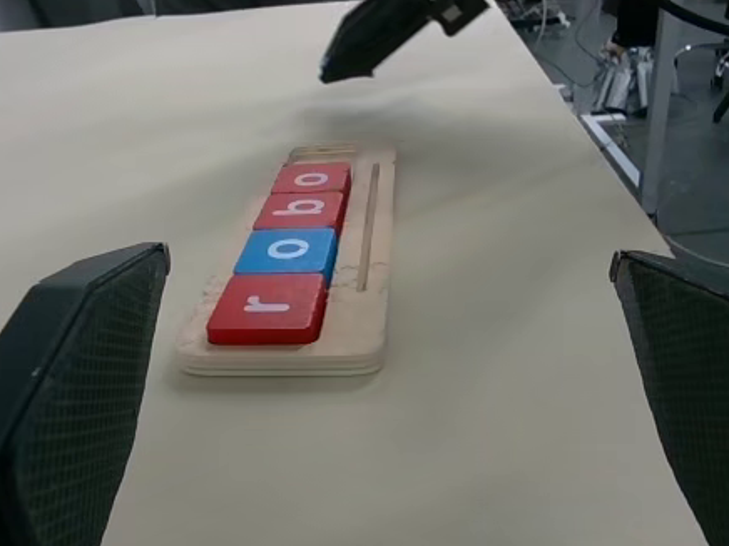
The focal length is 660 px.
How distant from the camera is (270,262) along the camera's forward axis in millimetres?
213

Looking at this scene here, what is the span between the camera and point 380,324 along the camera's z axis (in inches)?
7.39

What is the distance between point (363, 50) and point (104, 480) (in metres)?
0.314

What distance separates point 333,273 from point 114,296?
135 millimetres

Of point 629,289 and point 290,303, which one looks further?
point 290,303

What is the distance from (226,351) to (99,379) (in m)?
0.112

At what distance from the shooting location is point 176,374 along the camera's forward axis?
0.185 m

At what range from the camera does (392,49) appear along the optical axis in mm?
351

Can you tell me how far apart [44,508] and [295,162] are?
24.8cm

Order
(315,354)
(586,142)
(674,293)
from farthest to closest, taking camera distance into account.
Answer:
(586,142)
(315,354)
(674,293)

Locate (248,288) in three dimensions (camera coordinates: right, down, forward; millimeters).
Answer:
(-36, 4, 201)

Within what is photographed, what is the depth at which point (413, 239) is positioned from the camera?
24.8 centimetres

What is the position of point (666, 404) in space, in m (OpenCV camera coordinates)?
(0.040, 0.017, 0.089)

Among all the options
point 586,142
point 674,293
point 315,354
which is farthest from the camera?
point 586,142

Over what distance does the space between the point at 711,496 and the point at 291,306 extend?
12.9 cm

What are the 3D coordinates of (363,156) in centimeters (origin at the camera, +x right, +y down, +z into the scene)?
(-0.1, -5.3, 29.7)

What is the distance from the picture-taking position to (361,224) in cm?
23.9

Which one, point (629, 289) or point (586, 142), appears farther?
point (586, 142)

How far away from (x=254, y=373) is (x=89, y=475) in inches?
4.39

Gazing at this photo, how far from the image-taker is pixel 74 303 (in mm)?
70

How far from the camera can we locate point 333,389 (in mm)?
177

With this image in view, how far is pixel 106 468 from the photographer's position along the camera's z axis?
7.5 centimetres
